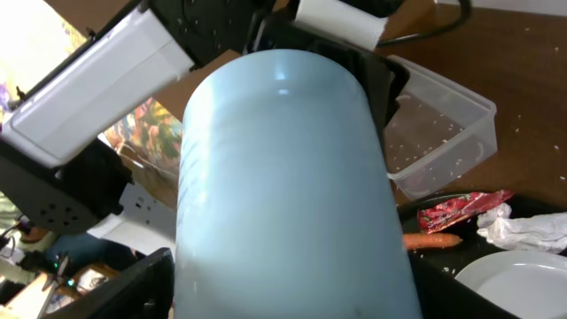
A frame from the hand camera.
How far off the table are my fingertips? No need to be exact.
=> About 39 cm.
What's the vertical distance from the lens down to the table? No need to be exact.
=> About 46 cm.
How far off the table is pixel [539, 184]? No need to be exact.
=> About 0 cm.
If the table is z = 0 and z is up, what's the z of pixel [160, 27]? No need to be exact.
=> About 46 cm.
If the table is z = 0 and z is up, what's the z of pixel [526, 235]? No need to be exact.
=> About 3 cm.
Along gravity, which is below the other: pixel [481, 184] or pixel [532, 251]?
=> Pixel [481, 184].
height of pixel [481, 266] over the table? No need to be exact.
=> About 2 cm.
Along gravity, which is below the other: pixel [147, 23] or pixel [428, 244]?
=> Pixel [428, 244].
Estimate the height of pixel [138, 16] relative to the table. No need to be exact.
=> About 48 cm.
